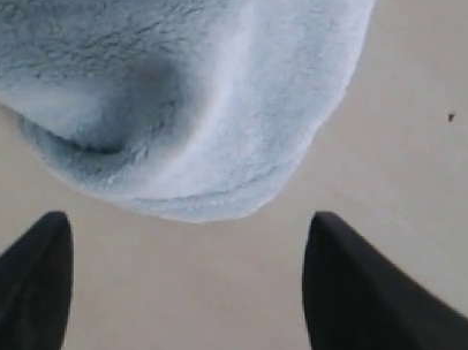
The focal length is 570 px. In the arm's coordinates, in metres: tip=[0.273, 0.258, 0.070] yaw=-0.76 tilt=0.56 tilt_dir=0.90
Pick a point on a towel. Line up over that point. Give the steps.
Towel: pixel (164, 5)
Where the gripper would land: (199, 238)
Error right in the image ≈ -0.008 m
Error up in the image ≈ 0.057 m
Image right, in the arm's axes = (cos(yaw), sin(yaw)) = (cos(-0.76), sin(-0.76)) = (0.725, -0.689)
Image up, in the arm's axes = (-sin(yaw), cos(yaw)) = (0.689, 0.725)
Move = error right × image right + error up × image up = -0.008 × (0.725, -0.689) + 0.057 × (0.689, 0.725) = (0.033, 0.047) m
Target = tip + move = (0.273, 0.258) + (0.033, 0.047) = (0.306, 0.305) m
Distance to move = √(0.033² + 0.047²) = 0.057 m
Already lined up (within 0.02 m)? 0.057 ≥ 0.02, so no
